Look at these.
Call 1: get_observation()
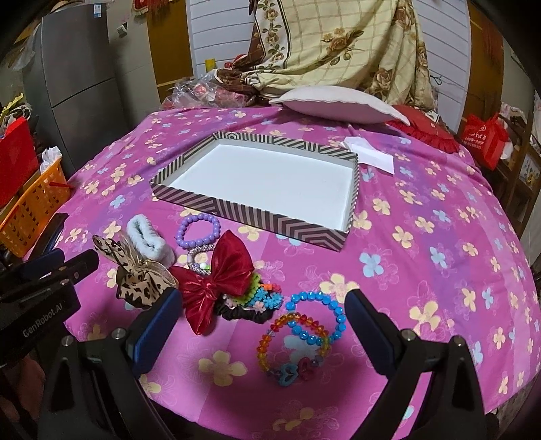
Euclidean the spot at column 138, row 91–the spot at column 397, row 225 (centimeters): 187
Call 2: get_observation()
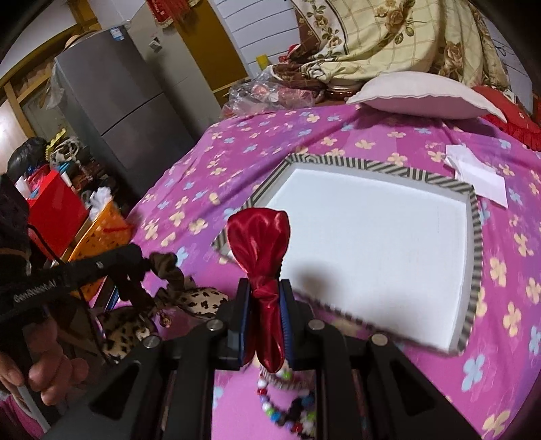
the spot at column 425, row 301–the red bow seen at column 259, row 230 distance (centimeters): 19
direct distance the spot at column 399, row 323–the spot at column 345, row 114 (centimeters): 54
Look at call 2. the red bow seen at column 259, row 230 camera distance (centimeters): 12
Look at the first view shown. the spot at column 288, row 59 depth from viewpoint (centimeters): 77
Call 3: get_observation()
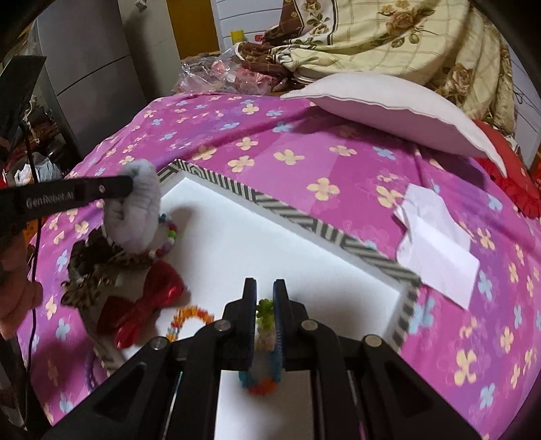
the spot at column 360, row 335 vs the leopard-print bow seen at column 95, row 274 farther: leopard-print bow seen at column 95, row 274
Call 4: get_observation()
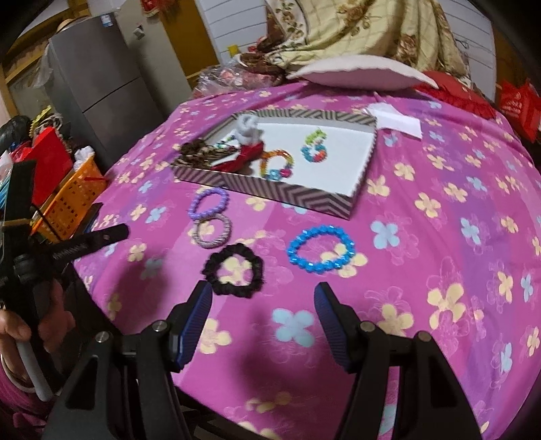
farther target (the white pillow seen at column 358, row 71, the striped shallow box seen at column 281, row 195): white pillow
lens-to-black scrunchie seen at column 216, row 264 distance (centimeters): 22
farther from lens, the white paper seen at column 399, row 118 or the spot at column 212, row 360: white paper seen at column 399, row 118
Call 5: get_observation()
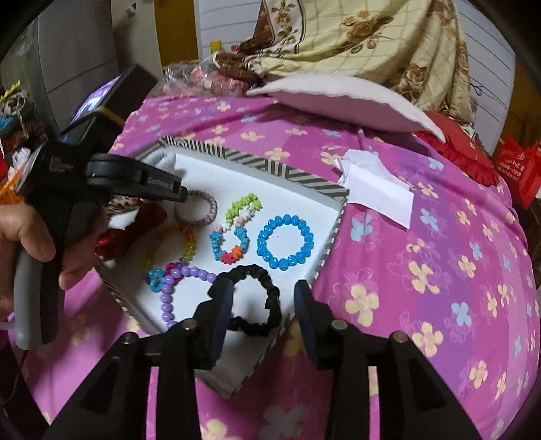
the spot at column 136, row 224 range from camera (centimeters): 21
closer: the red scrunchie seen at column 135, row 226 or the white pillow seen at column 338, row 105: red scrunchie
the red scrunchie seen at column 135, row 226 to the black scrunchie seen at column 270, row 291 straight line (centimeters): 17
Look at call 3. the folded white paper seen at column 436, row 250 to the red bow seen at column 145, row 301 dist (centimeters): 30
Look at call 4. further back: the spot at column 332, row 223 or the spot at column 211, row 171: spot at column 211, row 171
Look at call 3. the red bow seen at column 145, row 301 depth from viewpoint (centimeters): 16
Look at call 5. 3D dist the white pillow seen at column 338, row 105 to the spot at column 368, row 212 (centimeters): 26
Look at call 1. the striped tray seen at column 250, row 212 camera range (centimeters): 26
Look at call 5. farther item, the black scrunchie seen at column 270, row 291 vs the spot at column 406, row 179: spot at column 406, row 179
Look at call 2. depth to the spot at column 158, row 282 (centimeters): 34
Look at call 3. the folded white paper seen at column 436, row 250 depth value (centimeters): 16
